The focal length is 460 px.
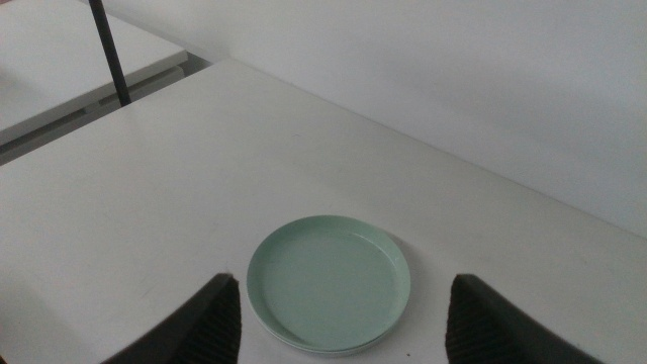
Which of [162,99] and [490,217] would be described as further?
[162,99]

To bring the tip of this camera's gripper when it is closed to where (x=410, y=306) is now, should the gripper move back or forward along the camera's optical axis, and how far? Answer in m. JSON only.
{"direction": "forward", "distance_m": 0.399}

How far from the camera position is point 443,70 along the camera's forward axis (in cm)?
65.5

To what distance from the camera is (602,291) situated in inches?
20.93

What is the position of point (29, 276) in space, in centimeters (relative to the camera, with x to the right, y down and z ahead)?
(-34.1, 11.0, 54.5)

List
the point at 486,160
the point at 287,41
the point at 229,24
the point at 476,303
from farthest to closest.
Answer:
the point at 229,24
the point at 287,41
the point at 486,160
the point at 476,303

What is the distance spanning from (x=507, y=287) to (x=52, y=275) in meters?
0.538

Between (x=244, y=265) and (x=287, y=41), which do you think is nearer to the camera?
(x=244, y=265)

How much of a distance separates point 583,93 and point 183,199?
532 mm

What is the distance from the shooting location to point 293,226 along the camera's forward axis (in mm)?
589

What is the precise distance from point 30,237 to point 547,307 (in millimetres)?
637

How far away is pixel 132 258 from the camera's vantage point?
56.7 centimetres

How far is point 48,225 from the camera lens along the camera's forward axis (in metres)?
0.606

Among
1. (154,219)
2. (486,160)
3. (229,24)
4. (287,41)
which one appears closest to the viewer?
(154,219)

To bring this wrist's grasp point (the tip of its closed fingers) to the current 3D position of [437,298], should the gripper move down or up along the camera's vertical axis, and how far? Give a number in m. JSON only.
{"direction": "down", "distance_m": 0.099}

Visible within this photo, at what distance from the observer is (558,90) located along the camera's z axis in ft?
1.868

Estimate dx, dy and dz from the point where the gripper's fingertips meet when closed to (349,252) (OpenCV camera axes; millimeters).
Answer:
(34, 53, 455)

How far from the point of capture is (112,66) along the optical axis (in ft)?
2.573

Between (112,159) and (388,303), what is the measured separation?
475 mm

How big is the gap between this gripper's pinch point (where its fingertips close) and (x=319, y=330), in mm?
395

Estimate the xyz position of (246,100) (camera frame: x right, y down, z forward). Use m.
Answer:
(-0.129, -0.153, 0.836)

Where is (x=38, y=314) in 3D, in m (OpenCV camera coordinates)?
(-0.307, 0.144, 0.506)

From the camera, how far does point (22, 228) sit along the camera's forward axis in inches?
23.81

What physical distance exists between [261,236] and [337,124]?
0.274 m

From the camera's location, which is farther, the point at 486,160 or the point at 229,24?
the point at 229,24

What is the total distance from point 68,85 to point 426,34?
0.650 meters

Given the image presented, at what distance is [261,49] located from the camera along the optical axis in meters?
0.879
